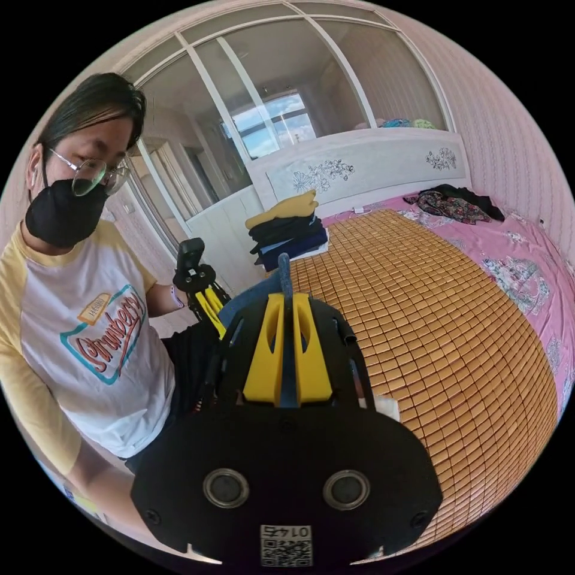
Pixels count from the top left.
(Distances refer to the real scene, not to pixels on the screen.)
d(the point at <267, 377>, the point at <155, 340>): 414 millimeters.
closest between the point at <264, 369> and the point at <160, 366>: The point at <264, 369>.
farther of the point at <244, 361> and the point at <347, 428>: The point at <244, 361>.
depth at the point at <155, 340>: 321 millimeters.
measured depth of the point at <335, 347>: 76 millimeters.
